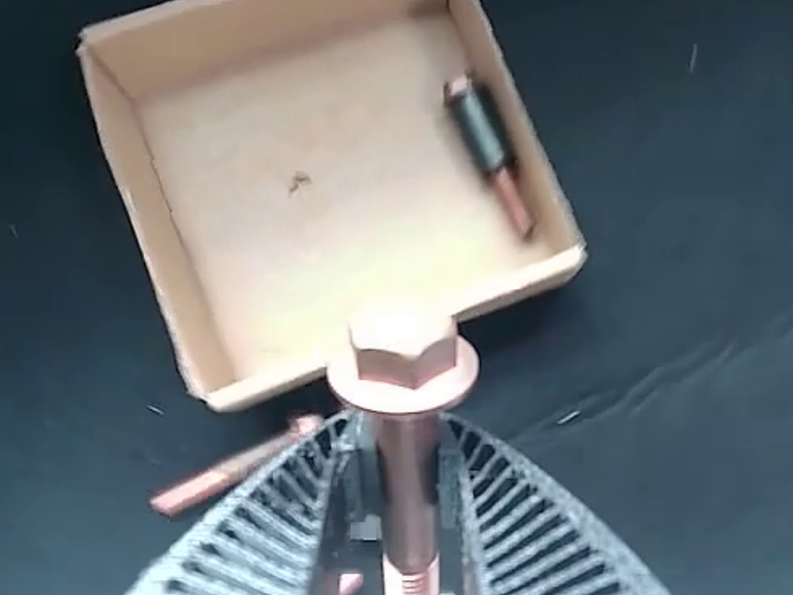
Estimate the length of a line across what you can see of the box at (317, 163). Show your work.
Actual span ≈ 16.8 cm
Endpoints: (133, 228), (519, 93)
Apparent span = √((519 − 133)² + (228 − 93)²) = 409 px
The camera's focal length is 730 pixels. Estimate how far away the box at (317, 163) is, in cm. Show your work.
Depth = focal length × actual span / apparent span = 730 × 16.8 / 409 = 30.0 cm
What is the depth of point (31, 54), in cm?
35.5
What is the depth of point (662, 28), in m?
0.359
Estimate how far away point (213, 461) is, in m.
0.315
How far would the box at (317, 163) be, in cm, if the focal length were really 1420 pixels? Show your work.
Depth = focal length × actual span / apparent span = 1420 × 16.8 / 409 = 58.3 cm
